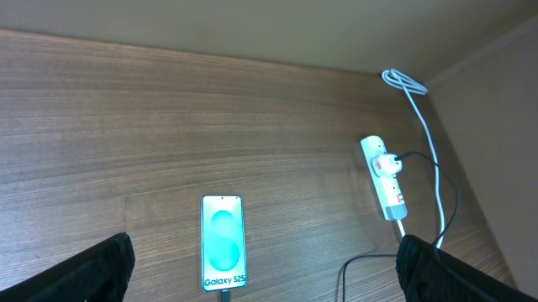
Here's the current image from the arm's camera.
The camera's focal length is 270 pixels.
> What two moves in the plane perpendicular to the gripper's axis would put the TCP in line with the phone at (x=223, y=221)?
It's 7.6 centimeters left and 22.9 centimeters down.
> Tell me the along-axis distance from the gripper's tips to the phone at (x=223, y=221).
28.0 centimeters ahead.
